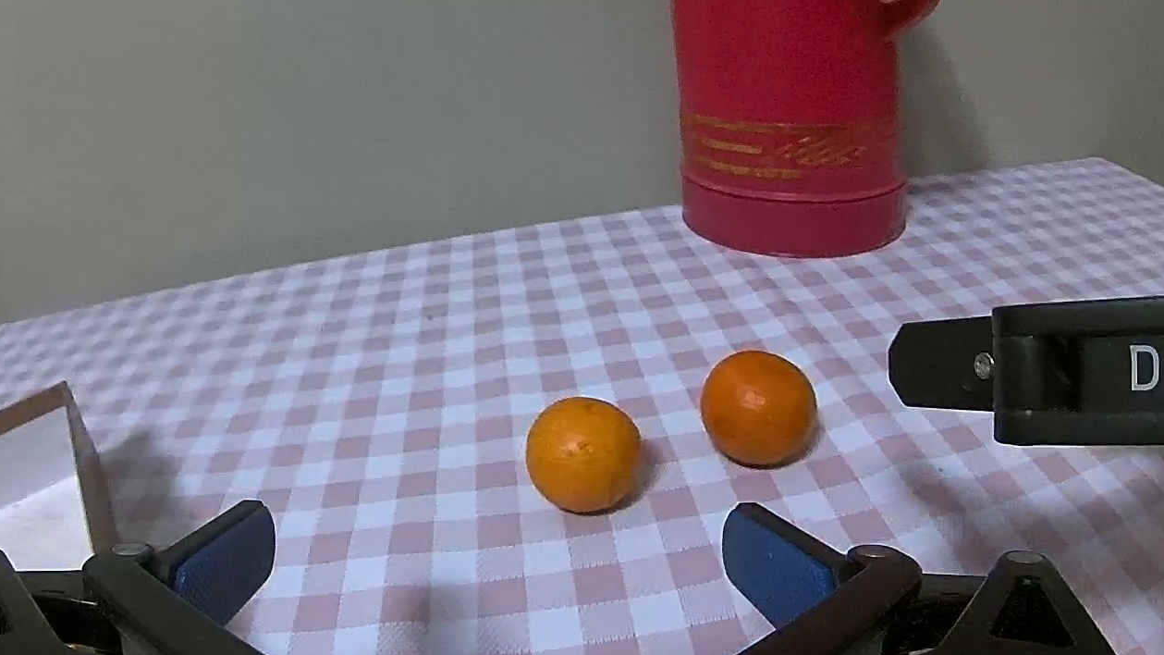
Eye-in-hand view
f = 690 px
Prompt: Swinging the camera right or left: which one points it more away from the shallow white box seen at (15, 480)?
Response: right

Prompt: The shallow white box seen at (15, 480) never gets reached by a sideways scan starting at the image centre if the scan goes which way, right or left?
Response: right

